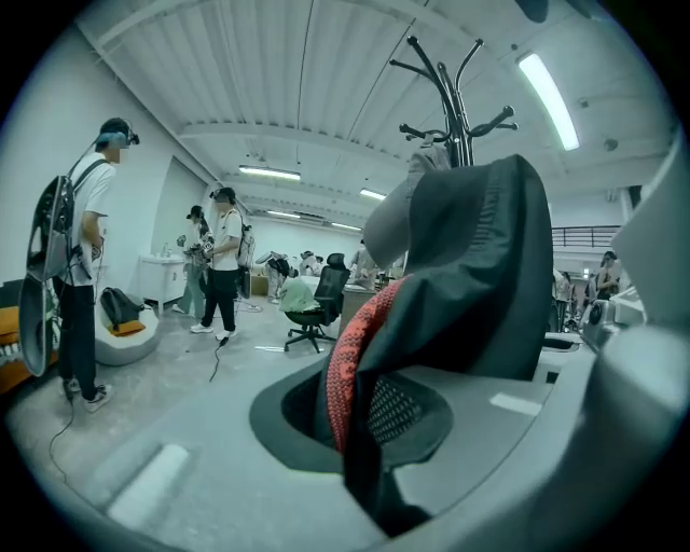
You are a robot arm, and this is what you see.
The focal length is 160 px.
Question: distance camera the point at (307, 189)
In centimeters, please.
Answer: Approx. 372.4 centimeters

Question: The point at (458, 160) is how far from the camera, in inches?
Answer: Approx. 9.8 inches

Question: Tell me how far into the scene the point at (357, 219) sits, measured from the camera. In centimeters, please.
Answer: Approx. 467.9 centimeters

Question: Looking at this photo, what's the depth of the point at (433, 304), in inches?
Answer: Approx. 2.9 inches

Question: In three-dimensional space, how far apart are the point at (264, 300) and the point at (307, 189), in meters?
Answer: Approx. 2.866 meters

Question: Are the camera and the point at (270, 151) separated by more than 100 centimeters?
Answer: Yes

